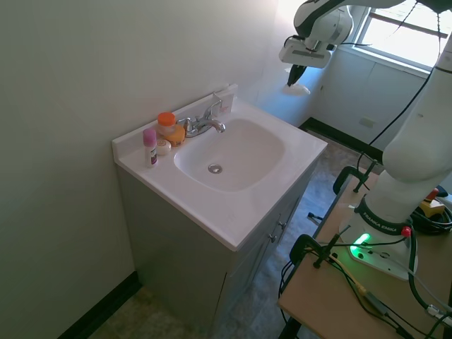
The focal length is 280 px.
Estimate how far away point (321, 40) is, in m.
0.874
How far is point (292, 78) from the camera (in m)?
1.090
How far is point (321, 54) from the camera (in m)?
1.028
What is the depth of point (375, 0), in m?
0.663
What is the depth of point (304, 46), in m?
0.985
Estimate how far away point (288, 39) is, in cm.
96.4
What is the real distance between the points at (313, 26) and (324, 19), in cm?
3.6
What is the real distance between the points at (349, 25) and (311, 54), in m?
0.190
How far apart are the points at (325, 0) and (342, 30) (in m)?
0.132
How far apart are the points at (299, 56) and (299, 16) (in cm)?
19.5
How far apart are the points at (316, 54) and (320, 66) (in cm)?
6.1
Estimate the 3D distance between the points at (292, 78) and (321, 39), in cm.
22.8
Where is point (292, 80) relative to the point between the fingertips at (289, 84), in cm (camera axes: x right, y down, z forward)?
0.5, -0.6, -2.6
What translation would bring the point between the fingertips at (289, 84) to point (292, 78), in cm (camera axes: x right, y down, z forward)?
0.0, -1.4, -3.6
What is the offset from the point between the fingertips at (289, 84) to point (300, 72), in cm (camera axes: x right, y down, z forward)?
3.0, -3.1, -4.9
